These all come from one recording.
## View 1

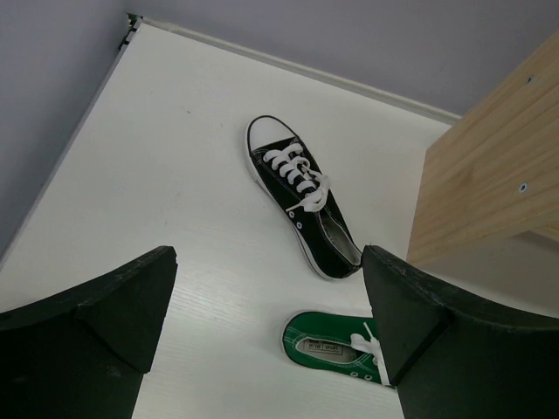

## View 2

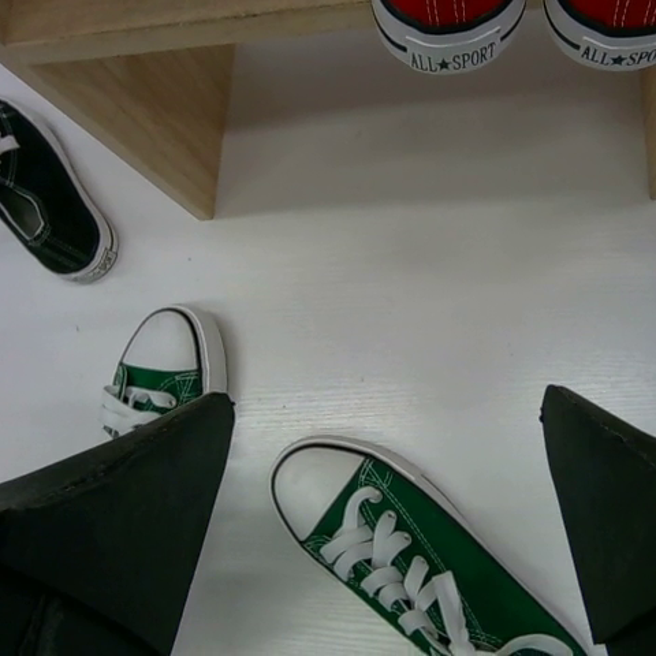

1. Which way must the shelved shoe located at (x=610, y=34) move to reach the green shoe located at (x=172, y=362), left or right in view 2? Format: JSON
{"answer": "left"}
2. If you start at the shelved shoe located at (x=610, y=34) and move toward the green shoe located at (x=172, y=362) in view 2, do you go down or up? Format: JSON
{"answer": "down"}
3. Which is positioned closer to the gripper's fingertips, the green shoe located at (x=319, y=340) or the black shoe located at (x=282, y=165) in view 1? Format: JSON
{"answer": "green shoe"}
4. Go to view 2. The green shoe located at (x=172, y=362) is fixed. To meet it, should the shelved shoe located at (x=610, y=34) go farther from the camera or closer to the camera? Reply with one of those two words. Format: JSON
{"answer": "farther"}
